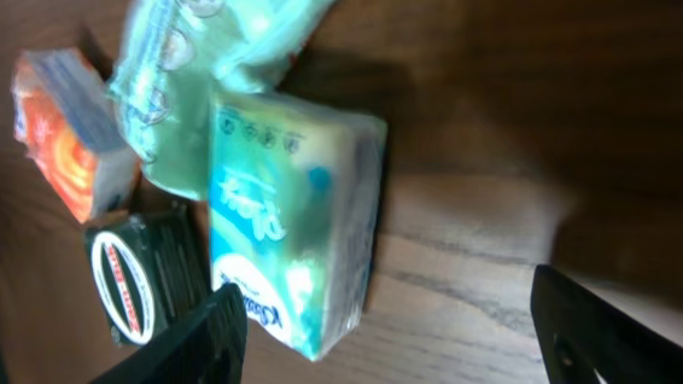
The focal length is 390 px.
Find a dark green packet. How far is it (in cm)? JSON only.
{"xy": [151, 275], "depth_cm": 16.8}
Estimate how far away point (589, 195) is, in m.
0.09
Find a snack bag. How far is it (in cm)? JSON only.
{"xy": [81, 153], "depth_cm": 17.1}
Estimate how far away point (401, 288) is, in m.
0.13
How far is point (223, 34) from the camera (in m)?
0.12
